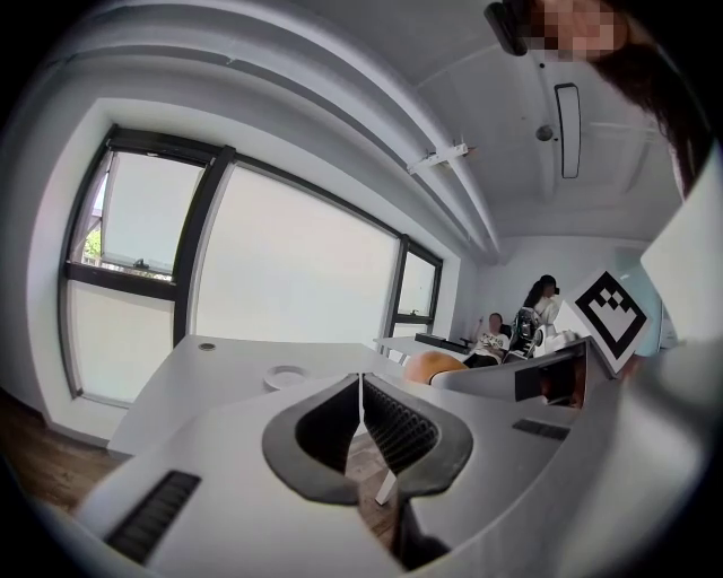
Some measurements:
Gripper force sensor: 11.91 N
[request] How far is the plate @ (285, 376) from the point at (323, 181)? A rough figure will do.
[reply] roughly 114 centimetres
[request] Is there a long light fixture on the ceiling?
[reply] Yes, there is a long light fixture on the ceiling.
[request] Depth estimate for the plate @ (285, 376), please. A rough figure will do.
[reply] roughly 46 centimetres
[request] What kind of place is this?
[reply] It is an indoor room that looks like an office or workspace.
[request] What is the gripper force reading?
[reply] 11.91 N
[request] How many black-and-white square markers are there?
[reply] There is one black-and-white square marker.
